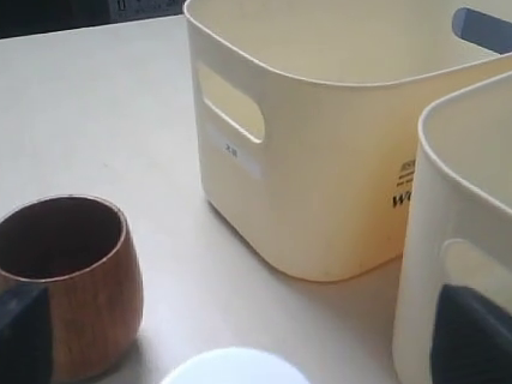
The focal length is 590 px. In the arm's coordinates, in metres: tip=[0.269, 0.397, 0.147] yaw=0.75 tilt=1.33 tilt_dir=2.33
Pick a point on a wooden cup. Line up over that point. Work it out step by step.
Wooden cup: pixel (67, 245)
Where the gripper would land: (247, 378)
Offset right in the picture ≈ -0.100 m
Offset up in the picture ≈ 0.166 m
Picture right, in the arm's axes = (cos(yaw), sin(yaw)) = (cos(0.75), sin(0.75)) = (0.732, 0.682)
Picture up, in the arm's axes = (-sin(yaw), cos(yaw)) = (-0.682, 0.732)
Move = offset right × picture right + offset up × picture up = -0.100 × (0.732, 0.682) + 0.166 × (-0.682, 0.732) = (-0.186, 0.053) m
Goal = tip + move = (0.269, 0.397) + (-0.186, 0.053) = (0.083, 0.450) m
Distance to move = √((-0.186)² + 0.053²) = 0.193 m
Lined up before moving (within 0.02 m)? 0.193 ≥ 0.02, so no
